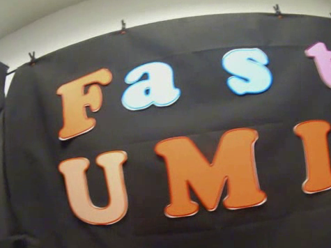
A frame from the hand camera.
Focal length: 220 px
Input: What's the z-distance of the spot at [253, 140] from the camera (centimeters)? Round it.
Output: about 77 cm
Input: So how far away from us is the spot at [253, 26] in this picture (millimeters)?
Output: about 949 mm
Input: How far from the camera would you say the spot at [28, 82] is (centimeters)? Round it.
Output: about 104 cm
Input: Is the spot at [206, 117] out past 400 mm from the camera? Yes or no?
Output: yes
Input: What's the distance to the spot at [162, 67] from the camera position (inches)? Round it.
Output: about 37 in
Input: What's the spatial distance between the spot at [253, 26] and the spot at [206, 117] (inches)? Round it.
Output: about 24 in
